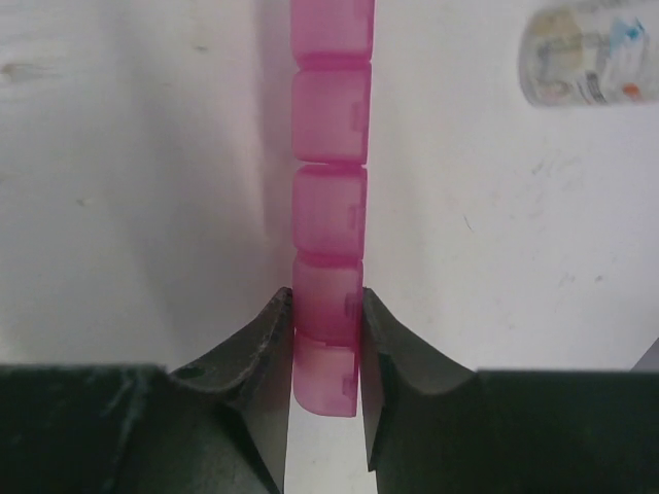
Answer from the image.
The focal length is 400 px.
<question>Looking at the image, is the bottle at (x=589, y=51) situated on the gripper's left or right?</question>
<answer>Right</answer>
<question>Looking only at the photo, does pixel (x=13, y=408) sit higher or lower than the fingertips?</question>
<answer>Lower</answer>
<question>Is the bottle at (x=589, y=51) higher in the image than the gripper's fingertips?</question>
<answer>Yes</answer>
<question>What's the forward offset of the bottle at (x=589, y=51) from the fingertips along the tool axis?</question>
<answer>10.5 cm</answer>
